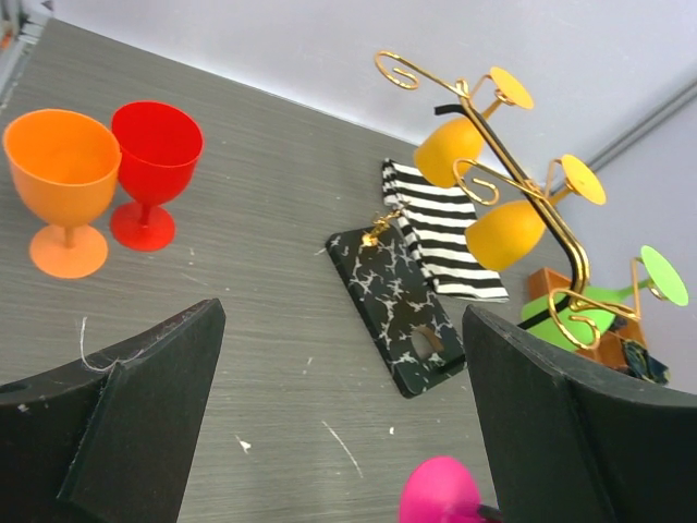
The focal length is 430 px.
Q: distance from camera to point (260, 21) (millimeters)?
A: 694
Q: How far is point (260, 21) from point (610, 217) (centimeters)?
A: 87.5
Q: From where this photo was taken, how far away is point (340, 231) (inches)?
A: 27.0
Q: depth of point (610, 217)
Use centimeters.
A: 100.5
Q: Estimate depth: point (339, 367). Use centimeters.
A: 55.8
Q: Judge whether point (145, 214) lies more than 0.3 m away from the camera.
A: yes
